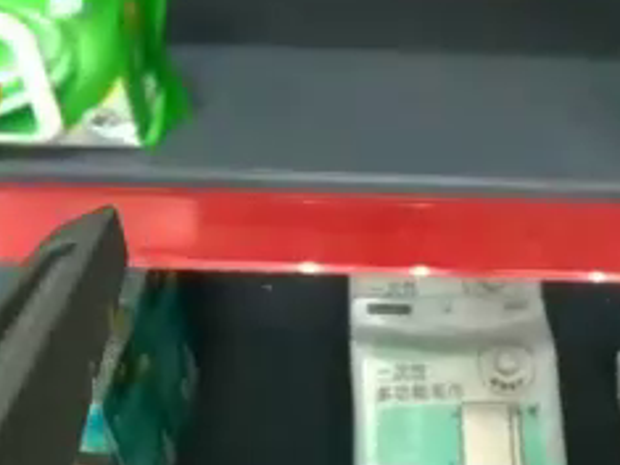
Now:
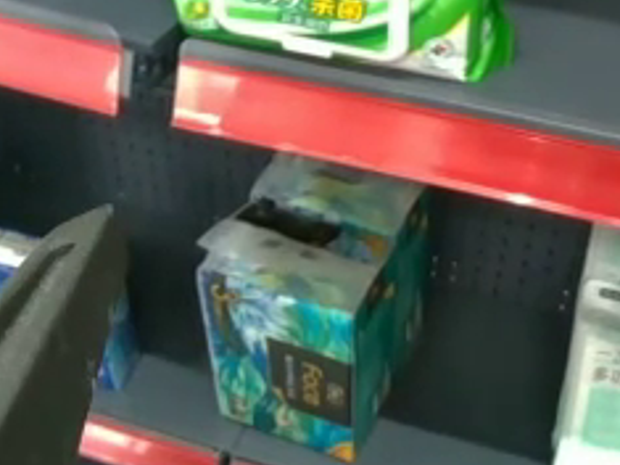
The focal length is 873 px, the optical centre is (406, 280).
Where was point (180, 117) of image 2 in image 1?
out of view
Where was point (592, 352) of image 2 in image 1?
[371, 374]
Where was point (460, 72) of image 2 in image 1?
[133, 138]
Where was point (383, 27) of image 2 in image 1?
[27, 108]
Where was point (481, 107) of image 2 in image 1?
[168, 173]
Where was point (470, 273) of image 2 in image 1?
[241, 311]
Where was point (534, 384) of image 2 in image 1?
[327, 413]
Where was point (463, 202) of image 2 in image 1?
hidden
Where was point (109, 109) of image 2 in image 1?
out of view
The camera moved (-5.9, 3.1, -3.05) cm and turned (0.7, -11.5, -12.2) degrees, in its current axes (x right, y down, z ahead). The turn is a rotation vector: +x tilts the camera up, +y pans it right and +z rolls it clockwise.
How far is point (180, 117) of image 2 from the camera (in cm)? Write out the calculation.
In image 1: out of view, so can't triangulate
Depth ≈ 48.2 cm
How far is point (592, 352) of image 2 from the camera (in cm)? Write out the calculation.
In image 1: (371, 374)
Lens distortion: small
With the camera's turn undone = (371, 374) rotated by (-0.7, 11.5, 12.2) degrees = (526, 395)
Parallax in x = 526 − 592 = -66 px
Pixels from centre = 526 − 406 = 120 px
Depth = (focal length × move right − pixels from centre × move ahead) ÷ parallax = (873 × (-5.9) − 120 × (-3.05)) ÷ (-66) = (-5150.7 − (-366)) ÷ (-66) = -4784.7 ÷ (-66) = 72.5 cm
